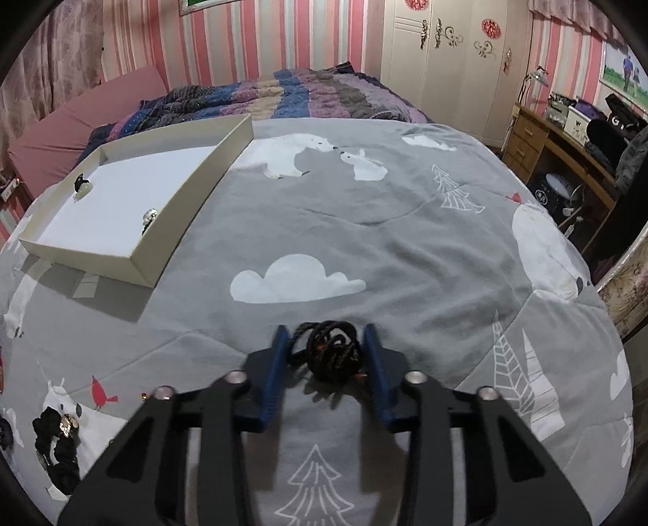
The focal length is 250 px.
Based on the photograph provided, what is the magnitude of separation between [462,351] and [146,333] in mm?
195

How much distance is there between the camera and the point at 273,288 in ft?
0.492

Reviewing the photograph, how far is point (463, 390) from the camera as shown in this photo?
11.0 centimetres

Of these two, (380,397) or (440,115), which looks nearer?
(380,397)

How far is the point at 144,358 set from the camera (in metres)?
0.116

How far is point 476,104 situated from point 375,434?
2777 mm

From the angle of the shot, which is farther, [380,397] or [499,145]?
[499,145]

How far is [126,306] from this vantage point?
13.6 centimetres

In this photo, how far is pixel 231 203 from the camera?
20.1 cm

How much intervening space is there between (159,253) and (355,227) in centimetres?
14.6

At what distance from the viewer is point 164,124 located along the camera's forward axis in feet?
3.484

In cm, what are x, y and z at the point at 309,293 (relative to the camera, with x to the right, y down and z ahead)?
(-0.9, 1.7, 14.8)

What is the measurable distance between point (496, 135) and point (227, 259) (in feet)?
9.876

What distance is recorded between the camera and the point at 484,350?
0.123m

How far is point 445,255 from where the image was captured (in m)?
0.166

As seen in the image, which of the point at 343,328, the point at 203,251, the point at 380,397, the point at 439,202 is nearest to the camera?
the point at 380,397

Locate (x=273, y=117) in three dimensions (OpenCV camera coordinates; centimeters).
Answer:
(-21.2, -62.1, 90.0)

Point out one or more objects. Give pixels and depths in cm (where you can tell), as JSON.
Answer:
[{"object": "desk", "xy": [567, 146]}, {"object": "striped quilt", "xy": [284, 93], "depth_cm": 121.2}]
